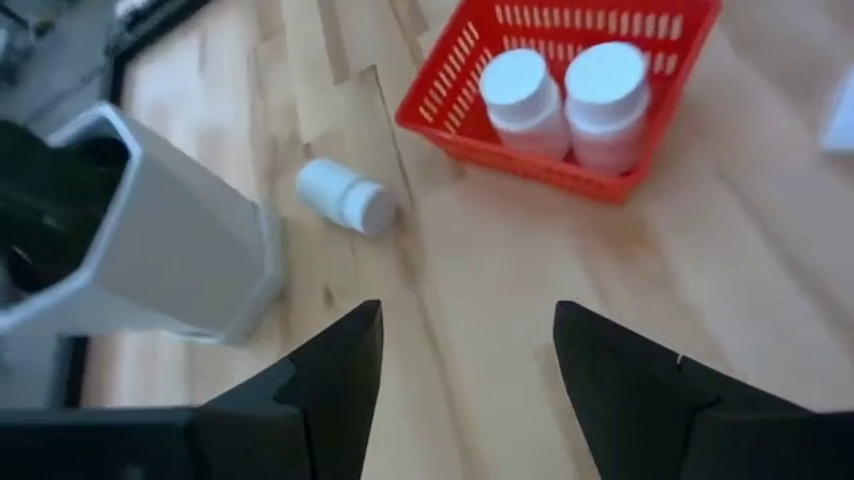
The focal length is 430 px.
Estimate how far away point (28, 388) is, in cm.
41.2
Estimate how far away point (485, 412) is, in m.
0.243
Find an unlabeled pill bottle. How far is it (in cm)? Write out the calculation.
Pixel: (606, 74)
Endpoints: (565, 109), (647, 109)
Span in the image = 647 - 565 = 82 px
Actual span: about 3.9 cm
Distance = focal length * actual span / span in the image = 430 * 3.9 / 82 = 20.5 cm
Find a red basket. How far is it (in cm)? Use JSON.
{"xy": [558, 27], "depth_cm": 27.5}
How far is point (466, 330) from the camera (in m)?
0.265
